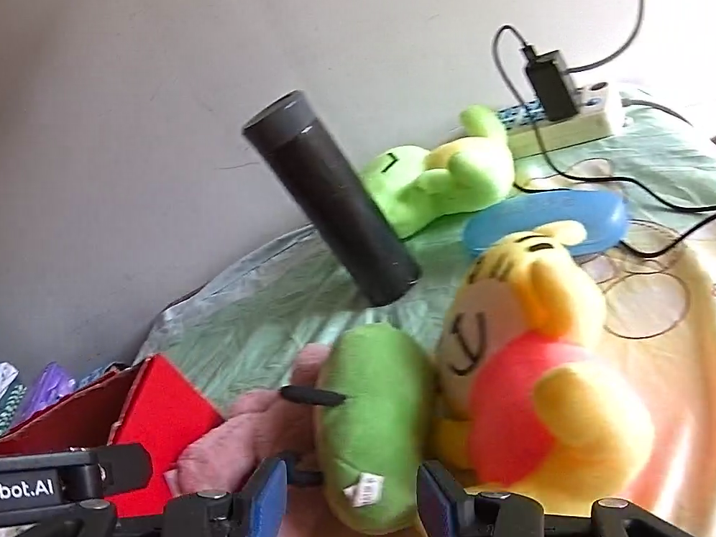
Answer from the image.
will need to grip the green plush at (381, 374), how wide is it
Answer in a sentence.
The span of the green plush at (381, 374) from edge to edge is 2.5 in.

